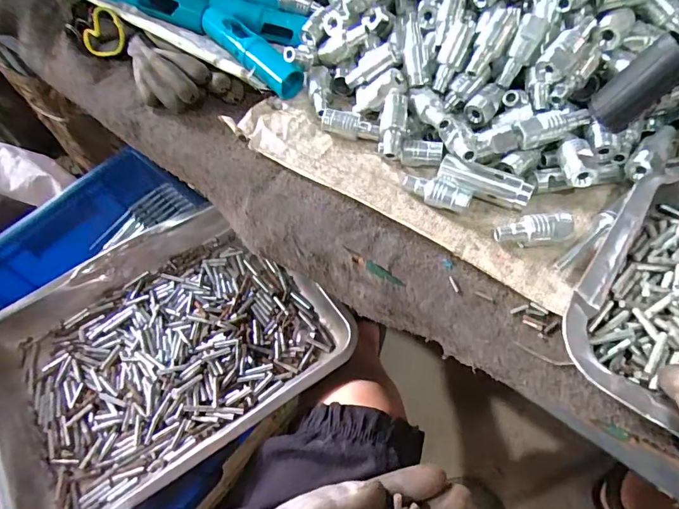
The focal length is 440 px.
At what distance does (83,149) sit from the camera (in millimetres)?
792

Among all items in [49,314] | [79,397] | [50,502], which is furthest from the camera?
[49,314]

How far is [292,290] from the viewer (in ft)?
1.66

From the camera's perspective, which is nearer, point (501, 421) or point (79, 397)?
point (79, 397)

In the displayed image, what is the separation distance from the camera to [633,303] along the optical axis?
0.28 m

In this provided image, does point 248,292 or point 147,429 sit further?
point 248,292

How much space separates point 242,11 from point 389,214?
10.88 inches

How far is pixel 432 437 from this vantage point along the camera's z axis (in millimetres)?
801

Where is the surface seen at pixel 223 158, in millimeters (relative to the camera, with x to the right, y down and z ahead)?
(-102, -84, 383)

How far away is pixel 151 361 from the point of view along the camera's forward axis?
1.505 ft

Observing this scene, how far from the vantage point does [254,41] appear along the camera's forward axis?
41.1 centimetres

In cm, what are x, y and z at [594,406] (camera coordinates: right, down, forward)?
(15.3, 9.1, 26.2)

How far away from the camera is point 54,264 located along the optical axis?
2.226 feet

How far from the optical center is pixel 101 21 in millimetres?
447

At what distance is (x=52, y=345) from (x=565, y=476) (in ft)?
2.60

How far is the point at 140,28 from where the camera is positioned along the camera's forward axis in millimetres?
427

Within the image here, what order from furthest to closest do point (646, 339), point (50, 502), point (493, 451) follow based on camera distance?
1. point (493, 451)
2. point (50, 502)
3. point (646, 339)

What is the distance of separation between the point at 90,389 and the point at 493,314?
0.40 metres

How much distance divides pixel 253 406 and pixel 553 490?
59.2 cm

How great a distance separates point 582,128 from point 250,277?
14.36 inches

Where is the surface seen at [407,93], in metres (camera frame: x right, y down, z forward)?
(0.057, -0.134, 0.364)

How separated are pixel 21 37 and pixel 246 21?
0.862 ft

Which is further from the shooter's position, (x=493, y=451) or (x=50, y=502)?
(x=493, y=451)
